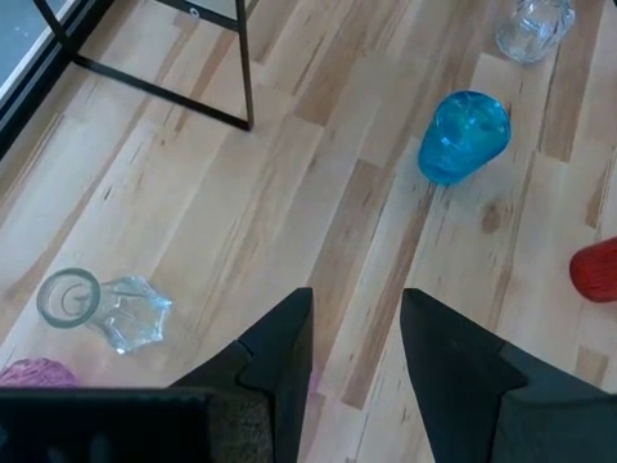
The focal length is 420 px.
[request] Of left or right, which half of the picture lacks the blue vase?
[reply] left
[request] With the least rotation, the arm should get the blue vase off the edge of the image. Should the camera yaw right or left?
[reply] left
